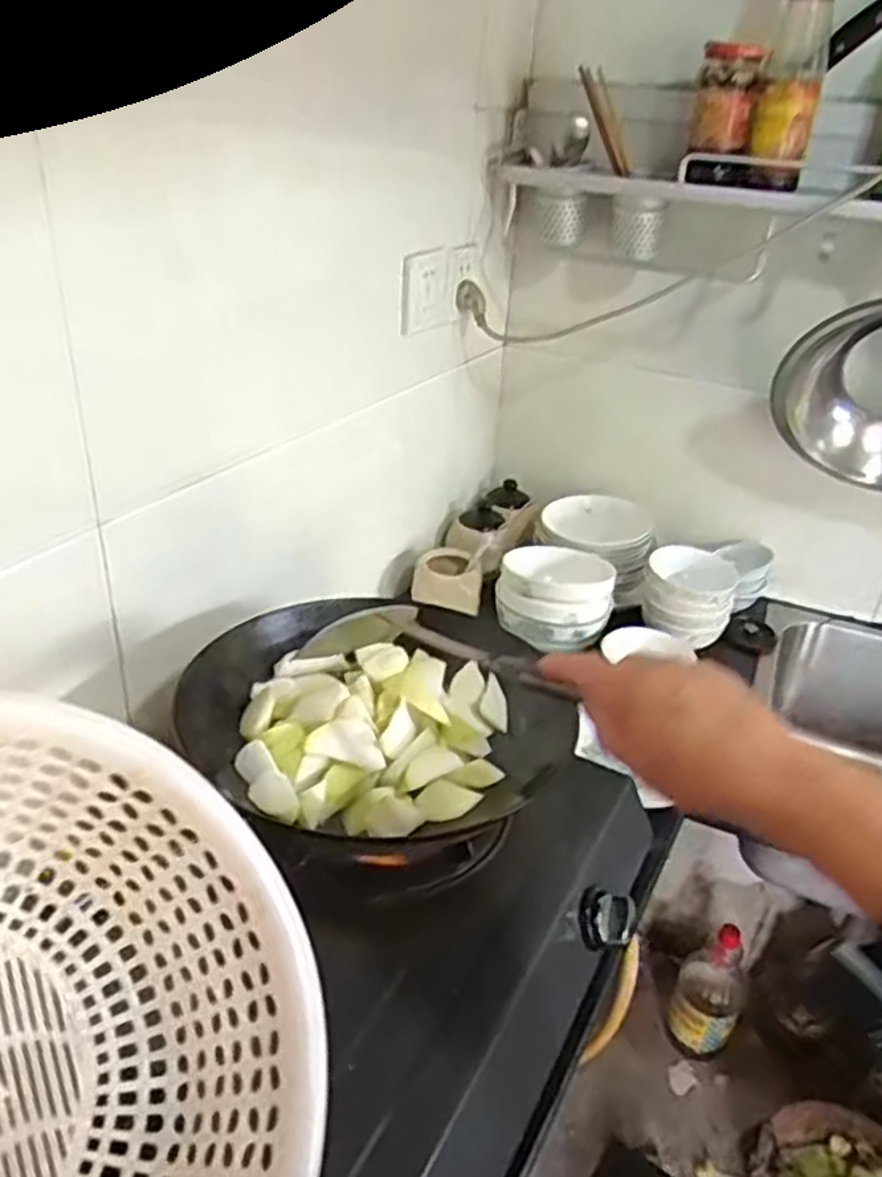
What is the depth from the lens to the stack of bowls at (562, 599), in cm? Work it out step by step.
Opposite edges: (495, 599), (614, 599)
Real size parallel to the image plane ≈ 15.4 cm
Size in the image = 614 - 495 = 119 px
Focal length ≈ 850 px
Distance = focal length · real size / size in the image = 850 · 15.4 / 119 = 110.0 cm
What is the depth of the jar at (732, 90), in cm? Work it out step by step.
Opposite edges: (737, 42), (715, 153)
Real size parallel to the image plane ≈ 12.7 cm
Size in the image = √((737 - 715)² + (153 - 42)²) = 113 px
Distance = focal length · real size / size in the image = 850 · 12.7 / 113 = 95.5 cm
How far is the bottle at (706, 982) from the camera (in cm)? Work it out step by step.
Opposite edges: (732, 923), (689, 1055)
Real size parallel to the image plane ≈ 24.4 cm
Size in the image = √((732 - 689)² + (1055 - 923)²) = 139 px
Distance = focal length · real size / size in the image = 850 · 24.4 / 139 = 149.2 cm
